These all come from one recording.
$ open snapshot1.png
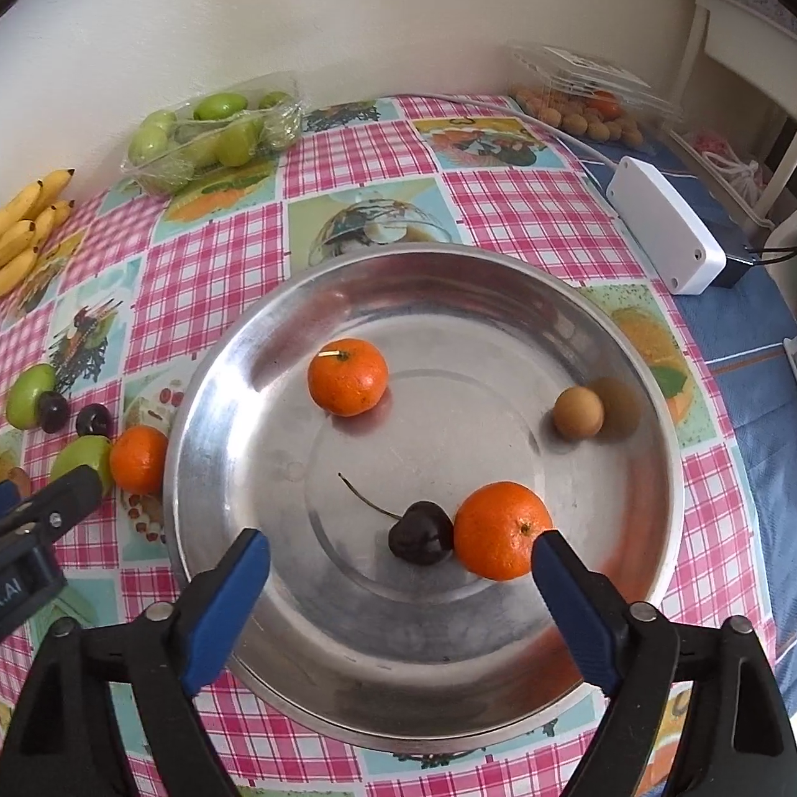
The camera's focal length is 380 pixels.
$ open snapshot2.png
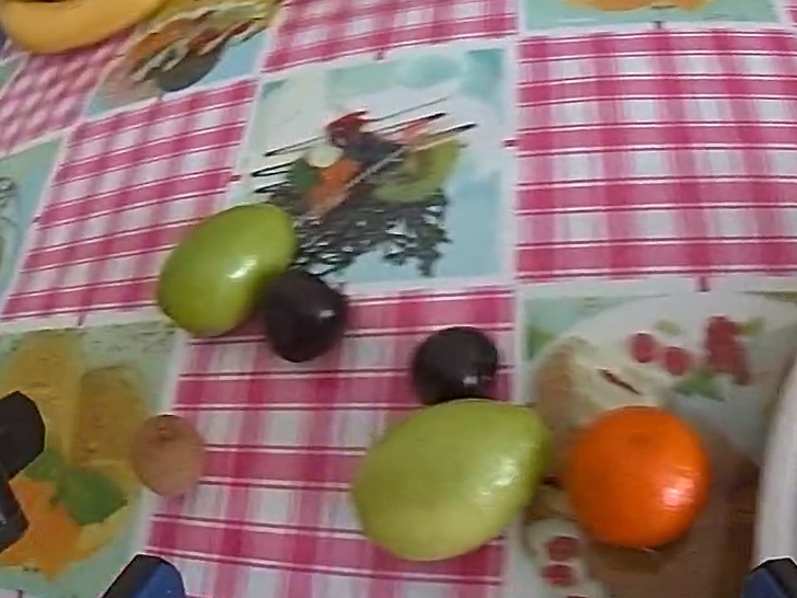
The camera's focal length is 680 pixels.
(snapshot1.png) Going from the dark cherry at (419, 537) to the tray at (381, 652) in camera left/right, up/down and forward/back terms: 1.6cm to the left, 5.7cm down and 0.0cm forward.
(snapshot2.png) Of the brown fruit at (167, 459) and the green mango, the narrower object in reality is the brown fruit.
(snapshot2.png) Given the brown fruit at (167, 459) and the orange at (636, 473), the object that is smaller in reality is the brown fruit.
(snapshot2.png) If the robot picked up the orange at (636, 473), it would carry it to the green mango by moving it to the left in the frame.
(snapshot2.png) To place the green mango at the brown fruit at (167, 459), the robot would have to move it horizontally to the left in the image.
